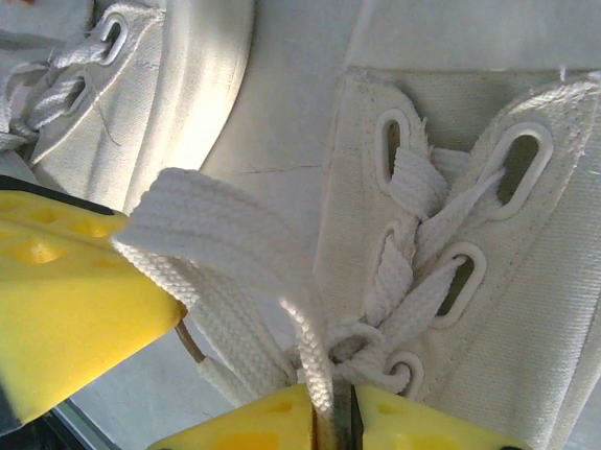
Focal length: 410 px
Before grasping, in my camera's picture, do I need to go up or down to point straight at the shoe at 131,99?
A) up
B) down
A
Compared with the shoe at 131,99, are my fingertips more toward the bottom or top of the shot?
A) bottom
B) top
A
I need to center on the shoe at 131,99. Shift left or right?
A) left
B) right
A
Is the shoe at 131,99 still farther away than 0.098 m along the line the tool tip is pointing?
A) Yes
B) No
A
